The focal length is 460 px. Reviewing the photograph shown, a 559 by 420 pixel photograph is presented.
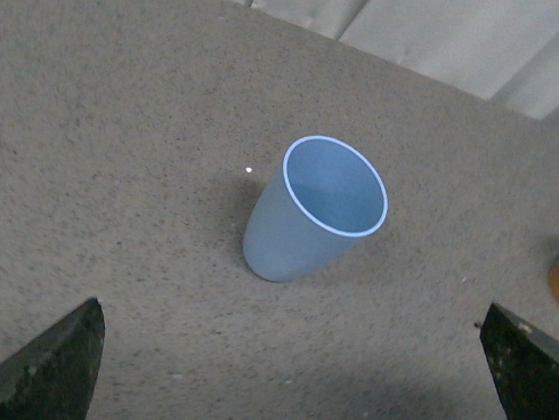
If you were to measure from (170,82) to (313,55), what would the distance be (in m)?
0.20

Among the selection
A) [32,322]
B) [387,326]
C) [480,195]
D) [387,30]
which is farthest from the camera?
[387,30]

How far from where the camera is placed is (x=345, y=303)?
38.4 cm

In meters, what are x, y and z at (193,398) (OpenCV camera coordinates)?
(-0.056, 0.124, 0.288)

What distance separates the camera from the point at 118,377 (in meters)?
0.27

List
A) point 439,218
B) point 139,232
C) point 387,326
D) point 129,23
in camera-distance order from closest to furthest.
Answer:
point 139,232 → point 387,326 → point 129,23 → point 439,218

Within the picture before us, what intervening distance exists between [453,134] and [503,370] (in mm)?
558

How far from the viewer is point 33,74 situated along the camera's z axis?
0.37 meters

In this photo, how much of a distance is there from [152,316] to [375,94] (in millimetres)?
404

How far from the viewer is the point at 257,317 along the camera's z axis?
340mm

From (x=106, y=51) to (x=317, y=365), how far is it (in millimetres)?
335

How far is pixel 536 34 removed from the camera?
2.049ft

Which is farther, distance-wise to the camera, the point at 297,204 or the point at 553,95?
the point at 553,95

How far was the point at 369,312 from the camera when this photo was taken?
0.39 meters

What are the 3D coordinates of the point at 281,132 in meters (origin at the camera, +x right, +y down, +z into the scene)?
(0.001, -0.077, 0.464)

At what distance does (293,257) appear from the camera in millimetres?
306

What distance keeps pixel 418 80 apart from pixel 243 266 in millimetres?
418

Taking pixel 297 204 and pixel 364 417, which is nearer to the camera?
pixel 297 204

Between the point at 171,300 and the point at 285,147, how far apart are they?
0.669 feet

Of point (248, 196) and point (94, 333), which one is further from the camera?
point (248, 196)

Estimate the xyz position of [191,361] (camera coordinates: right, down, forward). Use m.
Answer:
(-0.060, 0.103, 0.301)

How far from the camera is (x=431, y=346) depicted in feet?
1.31

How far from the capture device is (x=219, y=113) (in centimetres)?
44.1
